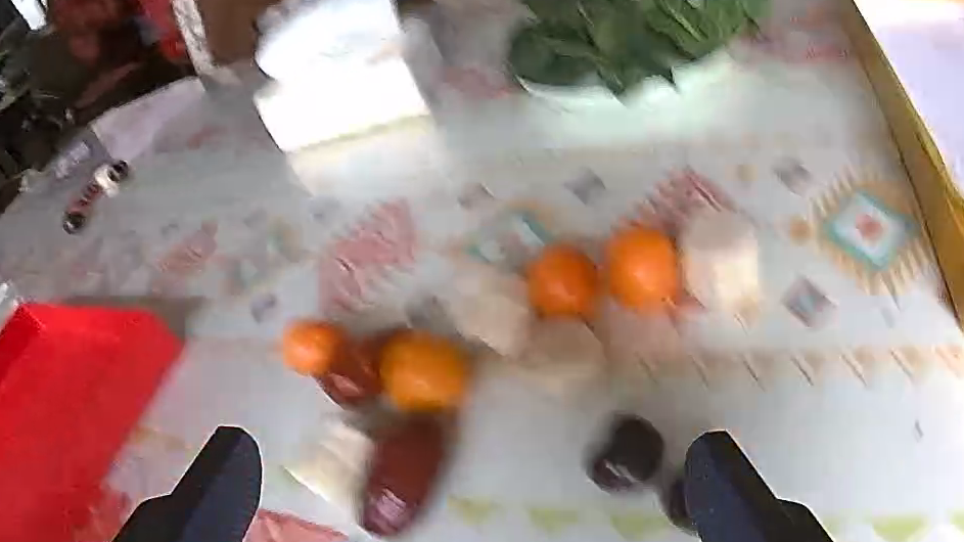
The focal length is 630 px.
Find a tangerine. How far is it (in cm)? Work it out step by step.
Location: (641, 258)
Edges: (642, 226), (642, 310)
Size in pixels = 310 - 226 = 84 px
Real size ≈ 3.5 cm
Distance = focal length * real size / size in pixels = 630 * 3.5 / 84 = 26.2 cm
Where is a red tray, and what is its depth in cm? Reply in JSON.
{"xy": [33, 428], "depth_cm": 36.4}
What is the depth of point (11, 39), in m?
3.09
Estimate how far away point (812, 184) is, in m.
0.28
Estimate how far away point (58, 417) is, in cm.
36.3
